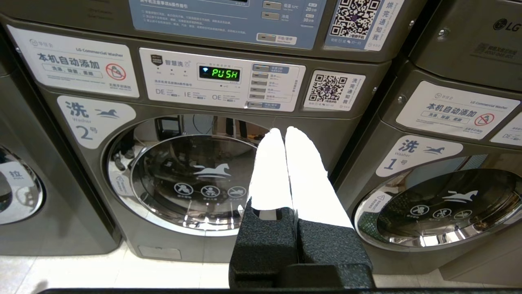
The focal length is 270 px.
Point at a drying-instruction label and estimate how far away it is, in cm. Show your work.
Pixel: (445, 110)
Endpoints: (407, 102), (500, 121)
Size in the image = √((500 − 407)² + (121 − 102)²) = 95 px
Actual size ≈ 19.3 cm
Distance from the camera = focal length × actual size / size in the image = 270 × 19.3 / 95 = 54.9 cm
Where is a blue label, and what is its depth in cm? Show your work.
Pixel: (274, 23)
Endpoints: (133, 24), (319, 24)
Size in the image = 319 − 133 = 186 px
Actual size ≈ 28.0 cm
Distance from the camera = focal length × actual size / size in the image = 270 × 28.0 / 186 = 40.6 cm
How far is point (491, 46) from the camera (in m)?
0.422
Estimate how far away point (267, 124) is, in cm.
55.9
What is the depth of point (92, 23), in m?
0.395
